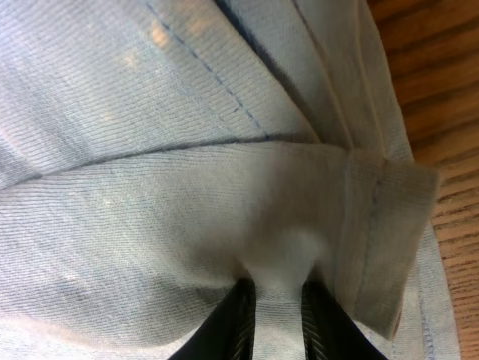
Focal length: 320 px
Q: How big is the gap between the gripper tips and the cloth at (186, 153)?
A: Distance is 5.0 centimetres.
